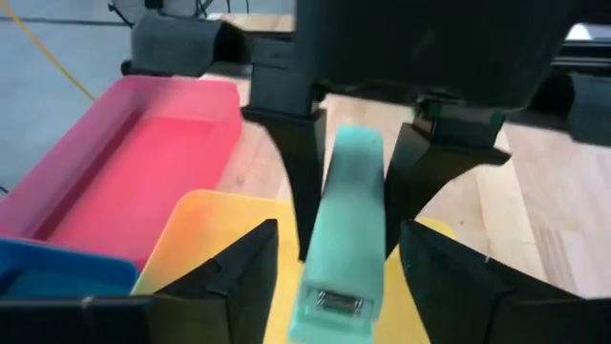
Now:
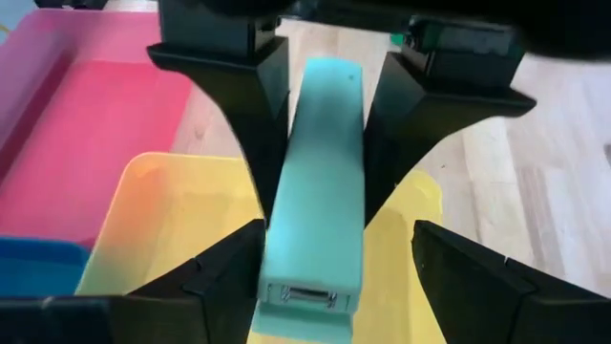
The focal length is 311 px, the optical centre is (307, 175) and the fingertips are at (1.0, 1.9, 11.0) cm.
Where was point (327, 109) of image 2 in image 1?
[355, 163]
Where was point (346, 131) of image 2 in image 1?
[370, 179]
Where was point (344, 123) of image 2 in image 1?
[368, 173]
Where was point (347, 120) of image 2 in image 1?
[371, 172]
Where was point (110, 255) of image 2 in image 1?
[157, 277]
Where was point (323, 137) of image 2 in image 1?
[352, 183]
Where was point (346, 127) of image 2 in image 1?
[370, 176]
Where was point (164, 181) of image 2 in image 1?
[210, 216]
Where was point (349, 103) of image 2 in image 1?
[373, 160]
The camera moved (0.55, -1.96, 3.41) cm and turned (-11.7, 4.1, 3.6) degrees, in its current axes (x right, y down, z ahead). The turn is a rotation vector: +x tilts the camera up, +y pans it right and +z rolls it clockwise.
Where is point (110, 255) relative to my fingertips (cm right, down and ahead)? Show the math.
Same point in image 1: (157, 277)
Lens distortion: small
Without the rotation = (157, 277) rotated by (11.7, -4.1, -3.6) degrees = (141, 222)
Shift in y = 222 - 255 = -33 px
Pixels from centre = 222 - 175 = 47 px
Depth = (focal length * move down - pixels from centre * move ahead) / shift = (311 * (-1.96) - 47 * 3.41) / (-33) = (-609.56 - 160.27) / (-33) = -769.83 / (-33) = 23.3 cm
Right of the camera ≈ -15.0 cm
Down from the camera ≈ 6.1 cm
From the fingertips = (right, down, depth) - fingertips = (-15.0, 6.1, 23.3) - (1.0, 1.9, 11.0) = (-16.0, 4.2, 12.3) cm
Is that point where the fingertips would close? no
